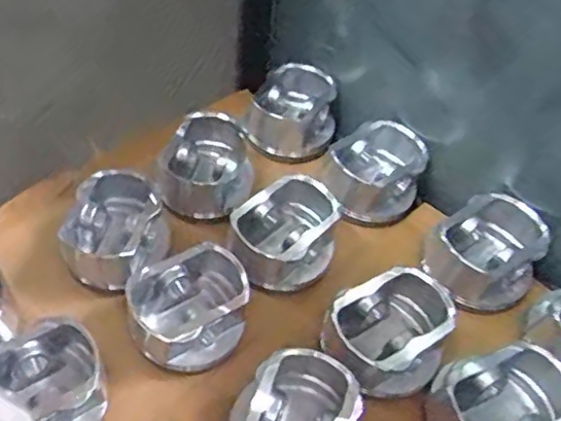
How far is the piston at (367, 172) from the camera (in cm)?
58.8
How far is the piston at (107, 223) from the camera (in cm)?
53.1
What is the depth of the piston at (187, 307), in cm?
49.4
